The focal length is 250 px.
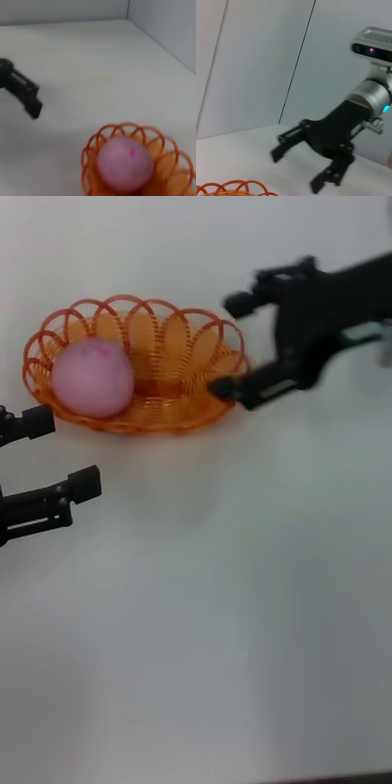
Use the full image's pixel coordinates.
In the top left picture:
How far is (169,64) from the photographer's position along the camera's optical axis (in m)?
0.57

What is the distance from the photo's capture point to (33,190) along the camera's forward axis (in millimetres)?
302

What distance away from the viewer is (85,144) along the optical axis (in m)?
0.37

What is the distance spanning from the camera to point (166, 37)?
0.63m

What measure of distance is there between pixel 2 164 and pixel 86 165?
114 mm

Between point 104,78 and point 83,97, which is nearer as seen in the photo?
point 83,97

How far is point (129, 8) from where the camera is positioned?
2.606ft

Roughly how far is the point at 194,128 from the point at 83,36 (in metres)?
0.40

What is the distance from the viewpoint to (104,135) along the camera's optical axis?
37.7 cm

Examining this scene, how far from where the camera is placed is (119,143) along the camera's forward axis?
0.29m

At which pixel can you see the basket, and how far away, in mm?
(169, 164), 308 mm

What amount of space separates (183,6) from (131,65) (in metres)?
0.17

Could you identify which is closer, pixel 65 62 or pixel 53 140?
pixel 53 140

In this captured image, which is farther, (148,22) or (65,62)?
(148,22)

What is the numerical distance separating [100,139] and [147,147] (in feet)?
0.20

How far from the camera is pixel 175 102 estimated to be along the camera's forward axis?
18.20 inches

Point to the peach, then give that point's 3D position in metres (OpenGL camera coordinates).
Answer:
[124, 164], at (0.030, -0.074, -0.276)

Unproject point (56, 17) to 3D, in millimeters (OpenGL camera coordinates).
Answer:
(-125, 246, -752)

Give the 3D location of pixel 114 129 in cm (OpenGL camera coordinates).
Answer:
(2.3, -4.2, -33.1)
